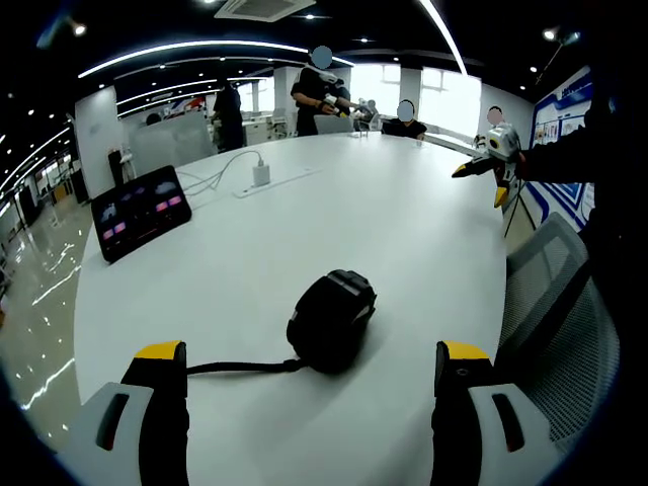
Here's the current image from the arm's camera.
- Tell me if the point at <200, 371> is nearer to the camera than 24 cm.
- Yep
- Quick one: depth of the tape measure at <332, 318>?
- About 15.2 cm
- Find which of the point at <432, 213> and the point at <408, 386> lies farther from the camera.
- The point at <432, 213>
- From this vantage point, how far off is the point at <237, 107>?
- About 220.9 cm
- How far does the point at <461, 97> lie from the point of view of this shot?
- About 313.2 cm
- Can you see whether the point at <184, 100> or the point at <357, 389> is farther from the camera?
- The point at <184, 100>
